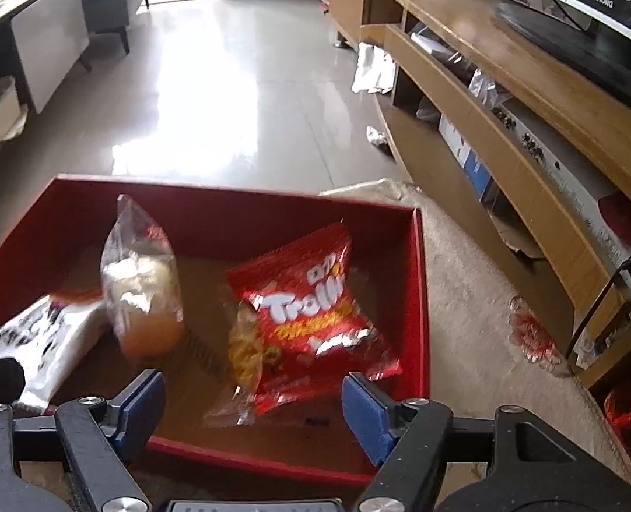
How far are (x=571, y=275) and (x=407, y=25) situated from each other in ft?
2.04

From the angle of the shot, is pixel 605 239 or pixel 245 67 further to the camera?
pixel 245 67

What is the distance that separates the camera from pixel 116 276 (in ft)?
0.70

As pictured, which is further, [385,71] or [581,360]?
[385,71]

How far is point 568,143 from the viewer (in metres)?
0.43

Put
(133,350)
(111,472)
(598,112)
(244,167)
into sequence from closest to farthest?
(111,472) → (133,350) → (598,112) → (244,167)

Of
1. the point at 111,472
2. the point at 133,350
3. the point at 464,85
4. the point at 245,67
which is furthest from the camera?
the point at 245,67

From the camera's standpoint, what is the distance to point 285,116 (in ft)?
3.56

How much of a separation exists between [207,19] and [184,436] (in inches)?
79.75

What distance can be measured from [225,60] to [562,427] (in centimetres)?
146.2

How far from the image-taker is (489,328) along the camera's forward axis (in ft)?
1.00

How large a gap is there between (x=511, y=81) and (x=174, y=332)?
0.40 meters

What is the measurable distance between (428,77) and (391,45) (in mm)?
186

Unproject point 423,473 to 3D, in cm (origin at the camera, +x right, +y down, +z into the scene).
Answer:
(1.9, 3.7, 6.6)

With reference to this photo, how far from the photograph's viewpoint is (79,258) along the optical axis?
32.4cm

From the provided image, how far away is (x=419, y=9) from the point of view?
58.5cm

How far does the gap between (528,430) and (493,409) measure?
206 millimetres

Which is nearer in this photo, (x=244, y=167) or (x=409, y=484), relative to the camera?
(x=409, y=484)

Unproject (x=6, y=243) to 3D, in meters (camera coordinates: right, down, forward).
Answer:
(-0.211, -0.012, 0.246)

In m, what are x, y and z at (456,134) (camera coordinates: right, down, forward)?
(0.259, -0.219, 0.740)

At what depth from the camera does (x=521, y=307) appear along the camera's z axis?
12.66 inches

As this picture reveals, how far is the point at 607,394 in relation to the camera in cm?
36.4

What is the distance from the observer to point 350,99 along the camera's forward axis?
118.7 cm
